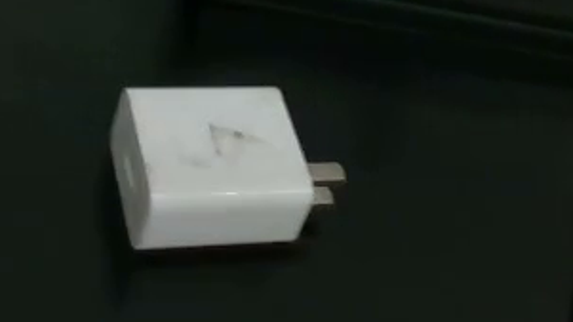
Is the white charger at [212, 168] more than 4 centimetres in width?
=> yep
